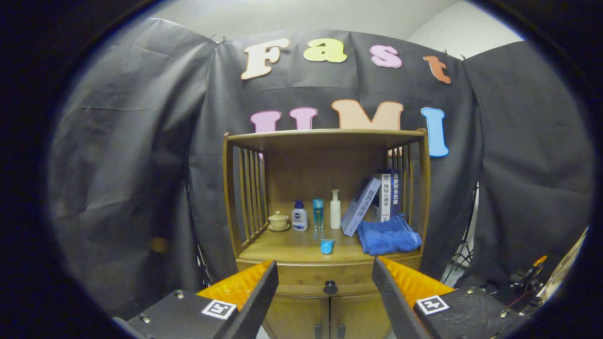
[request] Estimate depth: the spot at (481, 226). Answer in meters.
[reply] Its depth is about 0.709 meters.
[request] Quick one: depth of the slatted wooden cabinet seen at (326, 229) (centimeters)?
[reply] The depth is 73.2 centimeters.
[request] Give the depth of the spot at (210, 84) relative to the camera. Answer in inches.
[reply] 33.2 inches.
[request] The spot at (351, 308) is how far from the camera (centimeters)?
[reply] The depth is 40.8 centimeters.
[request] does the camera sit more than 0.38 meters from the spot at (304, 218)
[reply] yes
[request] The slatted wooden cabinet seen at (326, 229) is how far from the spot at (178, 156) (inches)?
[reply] Somewhere around 30.3 inches.
